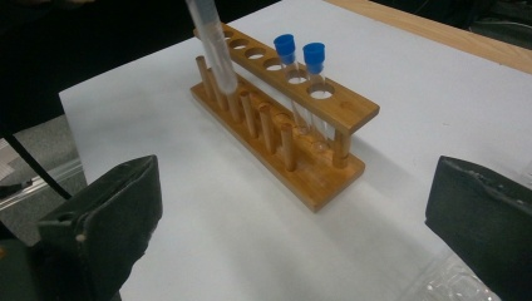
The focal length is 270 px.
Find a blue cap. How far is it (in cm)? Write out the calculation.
Position in the image: (315, 48)
Edge pixels: (313, 43), (313, 73)
Size in the image = 73 - 43 = 30 px
Real size ≈ 2.2 cm
Depth = focal length × real size / size in the image = 270 × 2.2 / 30 = 19.8 cm
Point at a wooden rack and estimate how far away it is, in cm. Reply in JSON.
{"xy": [315, 172], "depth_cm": 25.8}
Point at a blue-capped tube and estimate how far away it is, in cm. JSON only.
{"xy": [282, 42], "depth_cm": 21.6}
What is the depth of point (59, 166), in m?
1.226
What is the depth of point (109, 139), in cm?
34.4
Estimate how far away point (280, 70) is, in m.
0.253
